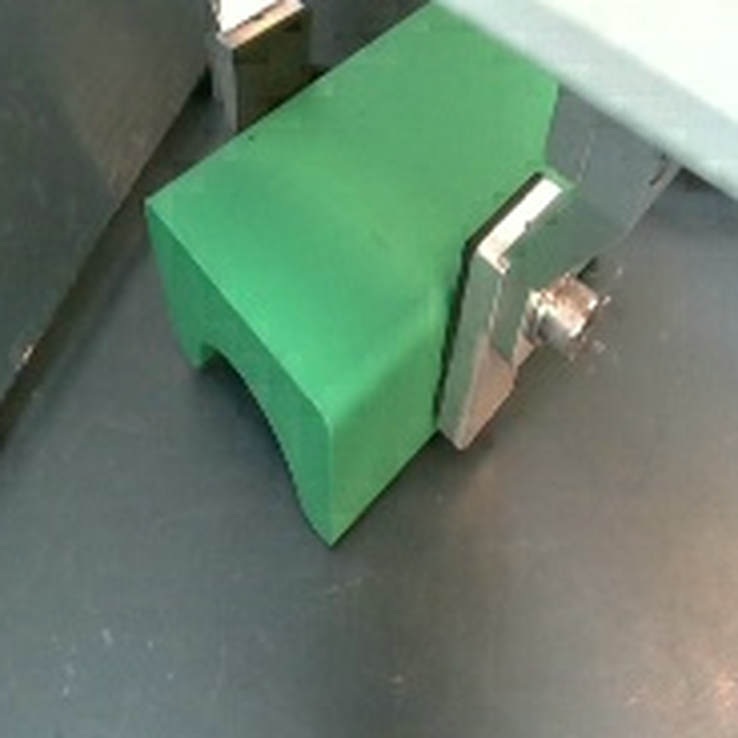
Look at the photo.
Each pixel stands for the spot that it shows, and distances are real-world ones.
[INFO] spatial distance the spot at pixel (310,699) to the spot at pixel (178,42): 15.7 centimetres
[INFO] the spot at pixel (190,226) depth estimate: 13.4 centimetres
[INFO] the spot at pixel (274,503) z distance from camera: 13.8 centimetres
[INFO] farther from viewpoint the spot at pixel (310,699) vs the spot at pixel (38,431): The spot at pixel (38,431)
